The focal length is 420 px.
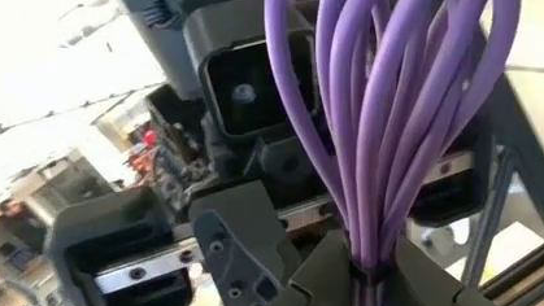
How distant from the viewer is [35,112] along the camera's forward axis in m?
5.54

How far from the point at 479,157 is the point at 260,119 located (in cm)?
10.3

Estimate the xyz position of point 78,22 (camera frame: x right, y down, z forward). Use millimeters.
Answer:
(-2132, -1446, 5143)

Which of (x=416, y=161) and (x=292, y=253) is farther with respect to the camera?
(x=292, y=253)

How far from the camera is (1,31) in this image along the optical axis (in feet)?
15.15

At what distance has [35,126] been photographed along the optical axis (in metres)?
5.57

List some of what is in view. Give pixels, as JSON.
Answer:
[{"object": "gathered strands", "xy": [366, 245]}]

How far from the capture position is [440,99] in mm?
78

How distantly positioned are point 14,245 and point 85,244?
5.93 meters

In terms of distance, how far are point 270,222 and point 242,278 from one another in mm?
30

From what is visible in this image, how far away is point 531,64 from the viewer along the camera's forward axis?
3.77 meters

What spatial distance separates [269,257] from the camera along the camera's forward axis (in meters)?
0.14

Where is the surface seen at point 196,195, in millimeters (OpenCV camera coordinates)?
(-28, 16, 166)

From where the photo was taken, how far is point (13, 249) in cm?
523.5

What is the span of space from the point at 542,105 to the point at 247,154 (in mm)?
3706

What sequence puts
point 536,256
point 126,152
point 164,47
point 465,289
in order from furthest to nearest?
point 126,152
point 536,256
point 164,47
point 465,289

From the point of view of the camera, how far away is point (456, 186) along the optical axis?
7.94 inches

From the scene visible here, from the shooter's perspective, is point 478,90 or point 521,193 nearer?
point 478,90
